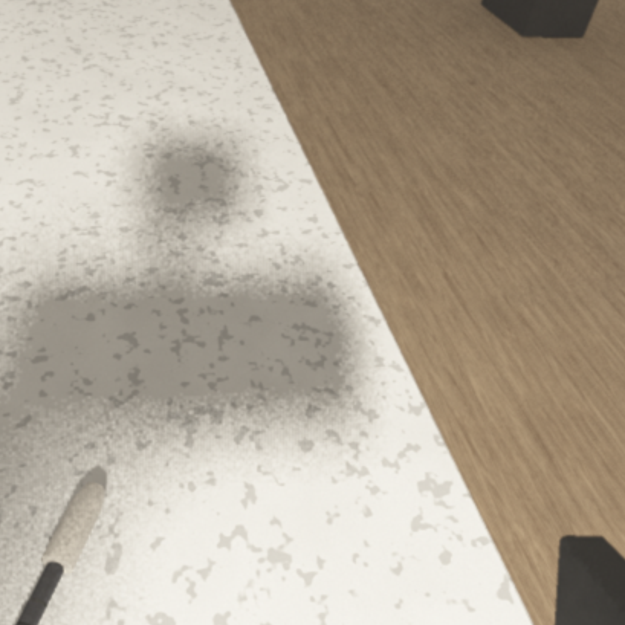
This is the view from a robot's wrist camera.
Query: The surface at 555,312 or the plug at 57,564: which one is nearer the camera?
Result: the plug at 57,564
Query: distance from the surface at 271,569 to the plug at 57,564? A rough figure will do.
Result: 3 in
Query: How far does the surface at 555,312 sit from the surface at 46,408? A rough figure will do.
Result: 48 in
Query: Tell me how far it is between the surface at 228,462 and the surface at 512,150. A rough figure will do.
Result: 68 in
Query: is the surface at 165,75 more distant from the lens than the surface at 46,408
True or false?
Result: true
